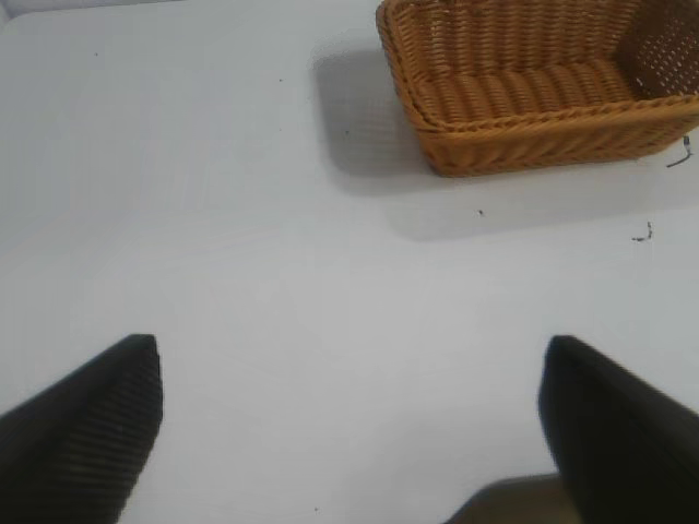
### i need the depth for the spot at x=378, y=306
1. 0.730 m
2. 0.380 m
2. 0.380 m

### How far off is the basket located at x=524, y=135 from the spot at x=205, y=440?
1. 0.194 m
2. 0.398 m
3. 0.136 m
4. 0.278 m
4. 0.278 m

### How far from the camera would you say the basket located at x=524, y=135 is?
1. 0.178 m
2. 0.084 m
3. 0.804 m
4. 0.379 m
4. 0.379 m

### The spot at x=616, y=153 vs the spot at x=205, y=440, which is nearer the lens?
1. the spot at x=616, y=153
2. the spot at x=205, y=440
2. the spot at x=205, y=440

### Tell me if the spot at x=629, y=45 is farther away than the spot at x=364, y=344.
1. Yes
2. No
1. Yes

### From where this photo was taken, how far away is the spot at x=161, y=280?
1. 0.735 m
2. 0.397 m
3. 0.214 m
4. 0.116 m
2. 0.397 m

